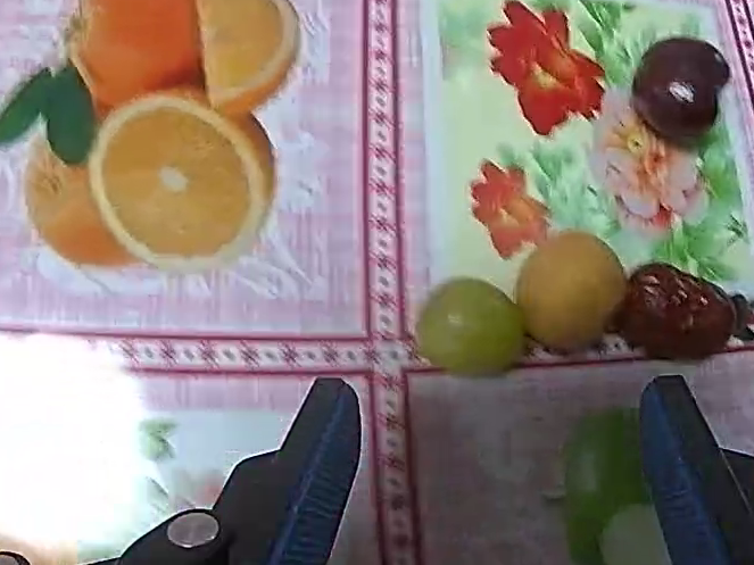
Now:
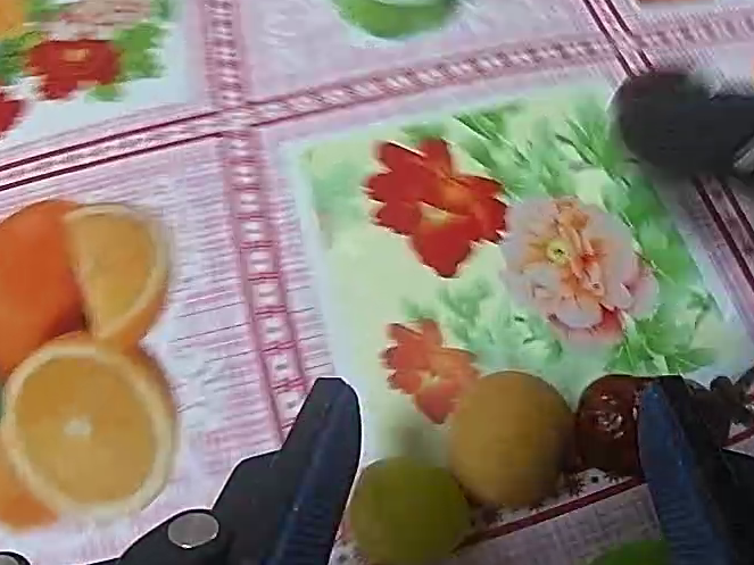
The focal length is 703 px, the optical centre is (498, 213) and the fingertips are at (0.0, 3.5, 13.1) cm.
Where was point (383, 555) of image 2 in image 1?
[435, 358]
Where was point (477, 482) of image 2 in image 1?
[540, 317]
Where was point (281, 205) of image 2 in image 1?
[409, 26]
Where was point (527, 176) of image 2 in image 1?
[626, 71]
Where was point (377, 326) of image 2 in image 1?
[472, 160]
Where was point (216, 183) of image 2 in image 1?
out of view
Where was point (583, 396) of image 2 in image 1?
[634, 273]
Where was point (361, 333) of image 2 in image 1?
[457, 162]
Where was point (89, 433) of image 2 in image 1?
[181, 188]
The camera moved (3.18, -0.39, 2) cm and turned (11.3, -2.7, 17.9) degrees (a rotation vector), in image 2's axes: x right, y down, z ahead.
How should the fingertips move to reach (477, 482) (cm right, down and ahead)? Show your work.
Match in image 1: (540, 317)
Lens distortion: small
Corrected for the turn = (540, 317) rotated by (-11.3, 2.7, -17.9) degrees = (630, 439)
Parallax in x = 630 - 477 = 153 px
Pixels from centre = 630 - 498 = 132 px
Depth = (focal length * move right - pixels from centre * move ahead) / parallax = (703 * 3.18 - 132 * 2) / 153 = (2235.54 - 264) / 153 = 1971.54 / 153 = 12.9 cm
Right of the camera ≈ -0.4 cm
Down from the camera ≈ 5.2 cm
From the fingertips = (right, down, depth) - fingertips = (-0.4, 5.2, 12.9) - (0.0, 3.5, 13.1) = (-0.4, 1.7, -0.2) cm
Between the fingers? maybe
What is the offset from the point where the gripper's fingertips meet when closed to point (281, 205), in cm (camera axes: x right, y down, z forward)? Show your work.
Match in image 1: (409, 26)
Lens distortion: small
Corrected for the turn = (409, 26) rotated by (-11.3, 2.7, -17.9) degrees = (414, 197)
Parallax in x = 414 - 281 = 133 px
Pixels from centre = 414 - 498 = -84 px
Depth = (focal length * move right - pixels from centre * move ahead) / parallax = (703 * 3.18 - (-84) * 2) / 133 = (2235.54 - (-168)) / 133 = 2403.54 / 133 = 18.1 cm
Right of the camera ≈ -5.8 cm
Down from the camera ≈ -0.2 cm
From the fingertips = (right, down, depth) - fingertips = (-5.8, -0.2, 18.1) - (0.0, 3.5, 13.1) = (-5.8, -3.7, 5.0) cm
Between the fingers? no
